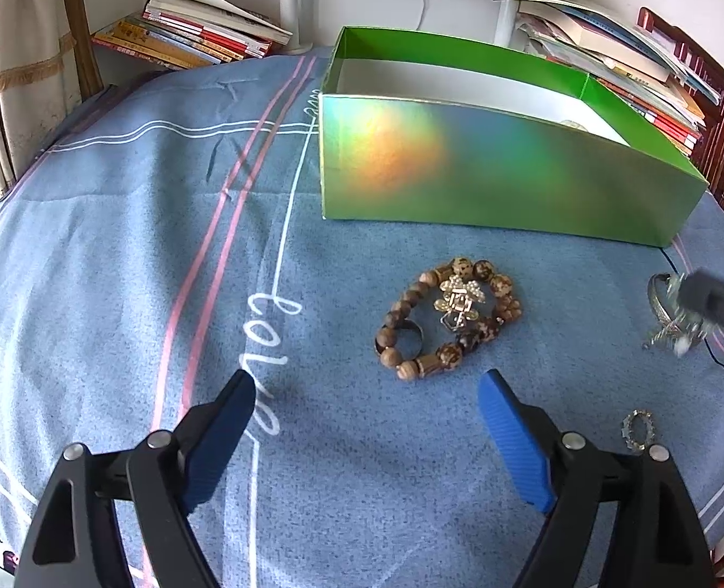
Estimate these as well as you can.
(1) Tell me the distance between the camera and point (258,548). Use metres. Round it. Digits only.
Solution: 0.09
(2) Tell me the distance between the camera and the blue bedsheet seen at (96,277). Use metres. Round it. Digits only.
Solution: 0.15
(3) Tell me the distance between the camera and point (327,540). Use metres. Round it. Digits only.
Solution: 0.09
(4) Tell me the distance between the camera and point (584,346). Use metres. Round it. Digits only.
Solution: 0.14
(5) Tell me the distance between the camera and point (130,274). Use metres. Round it. Digits only.
Solution: 0.15
